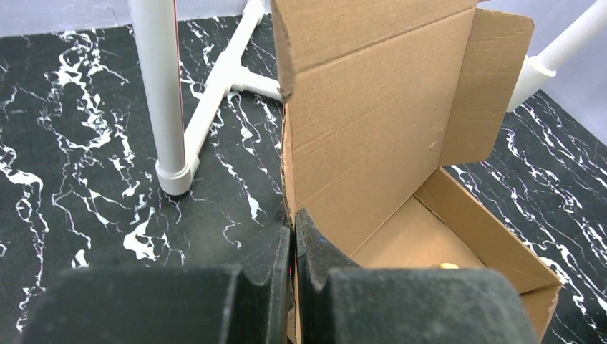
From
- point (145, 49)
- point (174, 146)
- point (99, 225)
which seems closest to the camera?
point (145, 49)

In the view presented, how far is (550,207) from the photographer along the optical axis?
490mm

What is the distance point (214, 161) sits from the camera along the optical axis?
1.264ft

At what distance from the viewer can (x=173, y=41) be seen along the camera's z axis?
18.9 cm

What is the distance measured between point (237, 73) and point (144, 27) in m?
0.27

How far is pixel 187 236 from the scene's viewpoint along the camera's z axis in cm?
32.9

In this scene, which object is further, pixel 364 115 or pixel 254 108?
pixel 254 108

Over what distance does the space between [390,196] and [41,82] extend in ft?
1.46

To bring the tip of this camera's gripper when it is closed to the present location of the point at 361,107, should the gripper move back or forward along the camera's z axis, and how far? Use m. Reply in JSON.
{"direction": "forward", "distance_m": 0.045}

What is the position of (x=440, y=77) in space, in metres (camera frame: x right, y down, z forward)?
(0.130, -0.088, 0.280)

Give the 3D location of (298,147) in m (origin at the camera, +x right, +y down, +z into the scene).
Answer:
(0.000, -0.014, 0.159)

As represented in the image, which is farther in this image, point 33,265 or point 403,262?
point 403,262

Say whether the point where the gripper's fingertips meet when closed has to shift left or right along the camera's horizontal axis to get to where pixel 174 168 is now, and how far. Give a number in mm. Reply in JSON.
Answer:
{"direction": "left", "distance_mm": 117}

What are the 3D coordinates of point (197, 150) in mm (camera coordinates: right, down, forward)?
(-118, -28, 365)

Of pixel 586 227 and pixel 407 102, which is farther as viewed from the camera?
pixel 586 227

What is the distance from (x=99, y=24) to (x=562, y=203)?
782mm

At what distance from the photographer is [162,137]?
260mm

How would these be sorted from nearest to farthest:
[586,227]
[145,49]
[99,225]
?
[145,49]
[99,225]
[586,227]

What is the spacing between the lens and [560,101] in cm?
68.0

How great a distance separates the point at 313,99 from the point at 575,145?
2.291 ft

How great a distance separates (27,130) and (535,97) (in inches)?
35.04

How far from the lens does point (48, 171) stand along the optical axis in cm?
32.8

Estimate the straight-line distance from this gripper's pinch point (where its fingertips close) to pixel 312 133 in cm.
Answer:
4.4

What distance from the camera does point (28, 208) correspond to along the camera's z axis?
11.98 inches

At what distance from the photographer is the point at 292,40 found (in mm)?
131

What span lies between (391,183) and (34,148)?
1.256 ft

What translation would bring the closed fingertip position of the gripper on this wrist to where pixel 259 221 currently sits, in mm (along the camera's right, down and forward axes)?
(-42, 36, 208)
